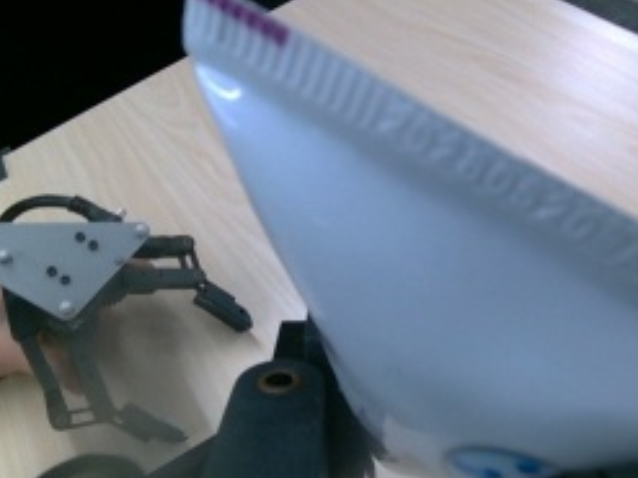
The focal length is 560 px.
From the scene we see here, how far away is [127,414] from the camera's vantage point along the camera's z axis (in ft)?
1.05

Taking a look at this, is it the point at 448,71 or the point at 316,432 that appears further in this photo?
the point at 448,71

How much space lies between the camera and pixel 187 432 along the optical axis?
350 millimetres

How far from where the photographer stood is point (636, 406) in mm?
50

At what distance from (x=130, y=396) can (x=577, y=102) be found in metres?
0.40

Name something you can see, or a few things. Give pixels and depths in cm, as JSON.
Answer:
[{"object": "pouch", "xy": [479, 285], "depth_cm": 5.2}]

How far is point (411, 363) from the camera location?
2.41 inches

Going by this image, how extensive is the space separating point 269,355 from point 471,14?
384mm

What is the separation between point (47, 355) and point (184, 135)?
0.885 ft

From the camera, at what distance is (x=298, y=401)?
73 millimetres

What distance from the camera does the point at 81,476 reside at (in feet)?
0.21

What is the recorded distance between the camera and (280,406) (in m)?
0.07

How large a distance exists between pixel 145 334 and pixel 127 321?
0.02m

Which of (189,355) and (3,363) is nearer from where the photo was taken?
(3,363)

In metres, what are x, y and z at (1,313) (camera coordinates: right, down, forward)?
(-0.171, 0.041, 0.311)

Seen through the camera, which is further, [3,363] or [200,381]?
[200,381]

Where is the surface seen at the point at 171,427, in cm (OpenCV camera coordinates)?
(-8.9, 11.5, 34.3)

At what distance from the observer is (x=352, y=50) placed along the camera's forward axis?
54.8 cm
